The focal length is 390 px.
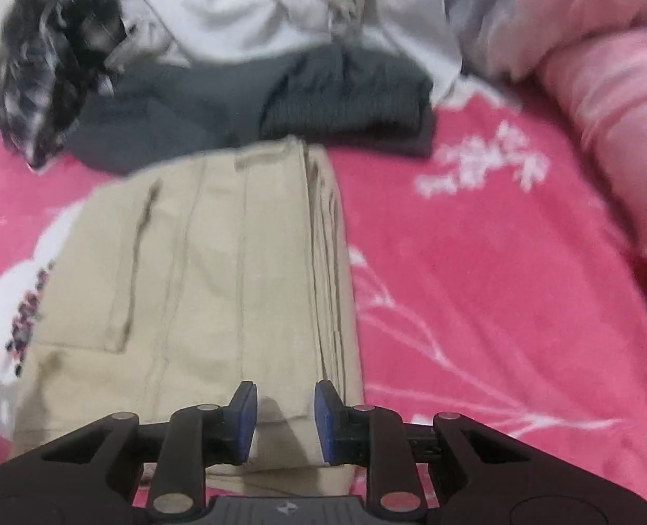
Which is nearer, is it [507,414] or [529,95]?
[507,414]

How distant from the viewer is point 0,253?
0.31 meters

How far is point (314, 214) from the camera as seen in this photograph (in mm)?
228

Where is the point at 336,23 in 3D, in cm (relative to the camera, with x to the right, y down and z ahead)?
(1.9, -26.2, 36.6)

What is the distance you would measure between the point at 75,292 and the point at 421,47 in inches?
14.83

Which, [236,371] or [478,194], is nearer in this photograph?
[236,371]

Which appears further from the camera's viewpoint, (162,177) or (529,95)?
(529,95)

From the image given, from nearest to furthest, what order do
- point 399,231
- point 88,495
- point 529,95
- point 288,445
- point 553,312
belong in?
point 88,495 → point 288,445 → point 553,312 → point 399,231 → point 529,95

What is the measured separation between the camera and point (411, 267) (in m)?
0.23

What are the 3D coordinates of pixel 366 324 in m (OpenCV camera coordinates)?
(0.025, 0.035, 0.218)

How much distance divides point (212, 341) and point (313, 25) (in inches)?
13.50

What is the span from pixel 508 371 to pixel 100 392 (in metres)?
0.23

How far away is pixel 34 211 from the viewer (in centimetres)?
34.3

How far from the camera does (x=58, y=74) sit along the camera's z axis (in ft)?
1.11

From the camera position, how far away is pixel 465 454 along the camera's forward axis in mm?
68

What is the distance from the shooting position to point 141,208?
0.798 feet

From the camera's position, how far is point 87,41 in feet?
1.13

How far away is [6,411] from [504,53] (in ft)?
1.70

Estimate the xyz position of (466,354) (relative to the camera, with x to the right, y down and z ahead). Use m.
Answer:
(0.079, 0.049, 0.199)

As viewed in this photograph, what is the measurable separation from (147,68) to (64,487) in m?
0.45

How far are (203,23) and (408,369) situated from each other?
389 millimetres

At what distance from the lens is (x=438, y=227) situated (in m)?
0.25

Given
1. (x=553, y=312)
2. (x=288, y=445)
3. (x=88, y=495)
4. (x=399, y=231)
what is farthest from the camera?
(x=399, y=231)
